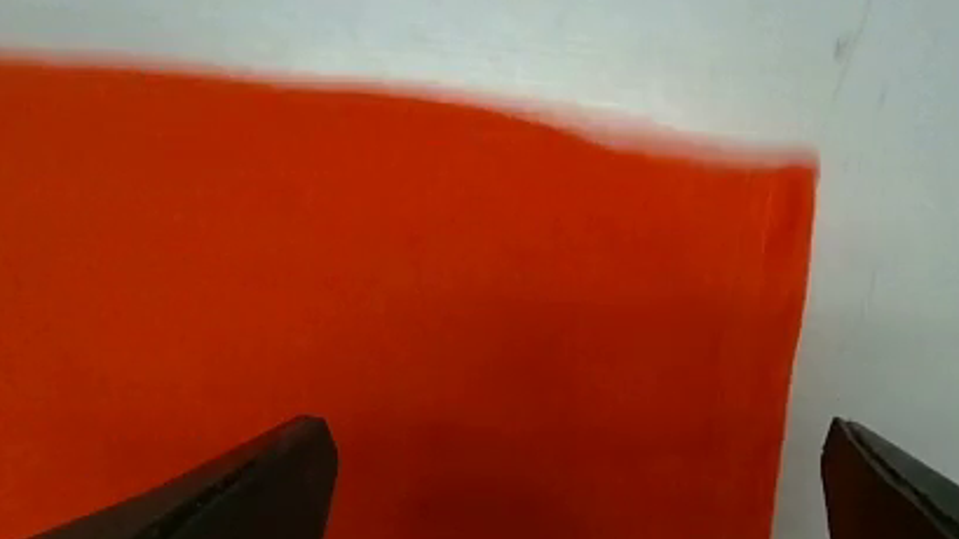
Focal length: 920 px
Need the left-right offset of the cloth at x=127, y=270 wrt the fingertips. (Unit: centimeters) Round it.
left 11 centimetres
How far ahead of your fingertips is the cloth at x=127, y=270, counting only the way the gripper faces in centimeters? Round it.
roughly 6 centimetres
